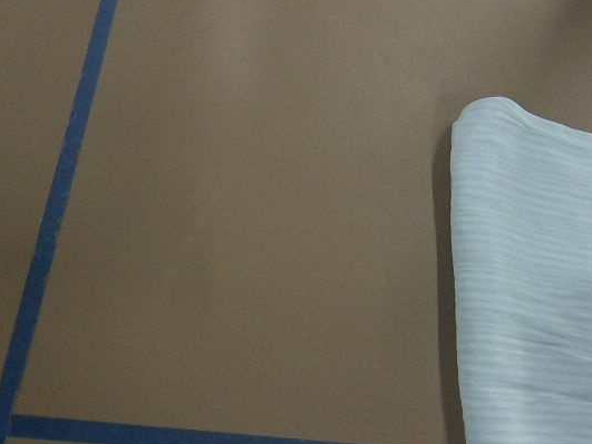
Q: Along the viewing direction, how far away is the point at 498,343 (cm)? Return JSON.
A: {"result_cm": 30.3}
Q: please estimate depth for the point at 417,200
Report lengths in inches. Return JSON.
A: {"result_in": 12.7}
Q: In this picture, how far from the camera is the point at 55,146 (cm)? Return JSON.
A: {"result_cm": 28.1}
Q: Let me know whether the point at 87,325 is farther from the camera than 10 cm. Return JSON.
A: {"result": true}
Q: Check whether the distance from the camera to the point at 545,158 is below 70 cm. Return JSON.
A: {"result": true}
